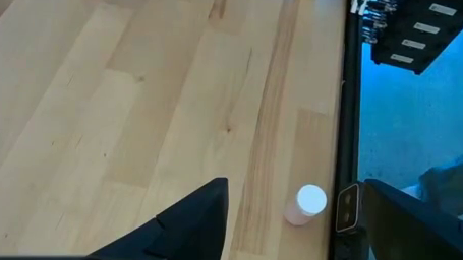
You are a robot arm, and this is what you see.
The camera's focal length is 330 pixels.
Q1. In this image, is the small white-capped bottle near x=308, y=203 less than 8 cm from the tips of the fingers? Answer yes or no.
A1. No.

